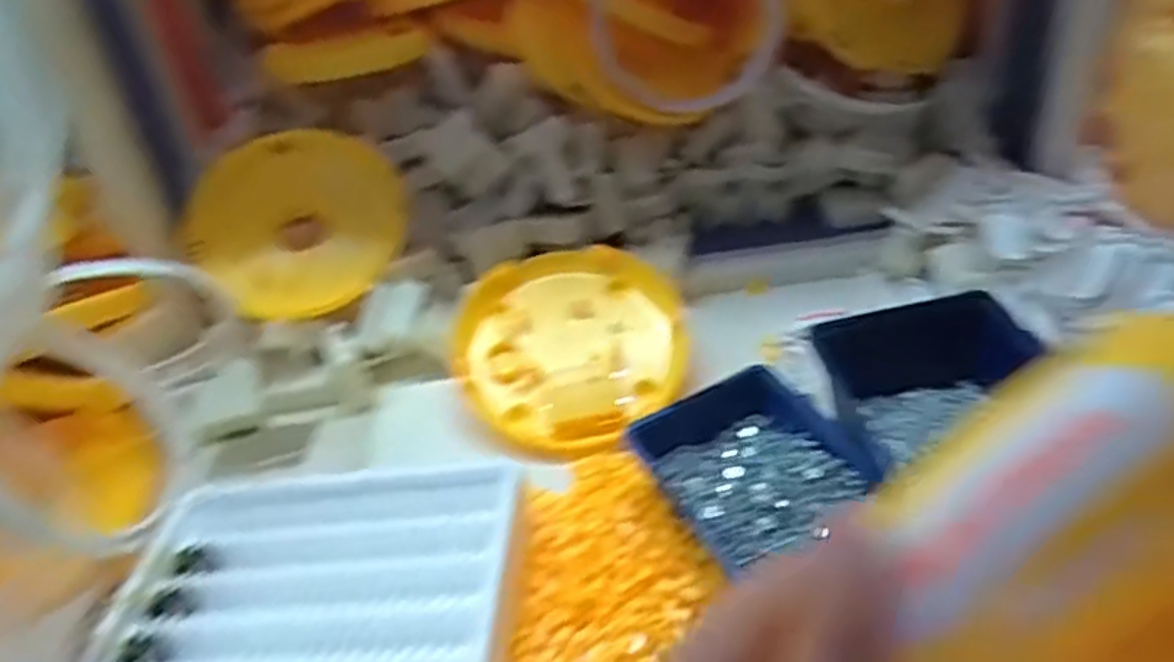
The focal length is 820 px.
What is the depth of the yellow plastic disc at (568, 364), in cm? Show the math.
Endpoints: (448, 351), (690, 351)
Physical size ≈ 19.6 cm
Apparent size = 690 - 448 = 242 px
Depth = focal length × physical size / apparent size = 820 × 19.6 / 242 = 66.4 cm
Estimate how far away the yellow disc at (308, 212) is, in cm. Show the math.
Endpoints: (181, 224), (407, 224)
Physical size ≈ 19.7 cm
Apparent size = 407 - 181 = 226 px
Depth = focal length × physical size / apparent size = 820 × 19.7 / 226 = 71.5 cm
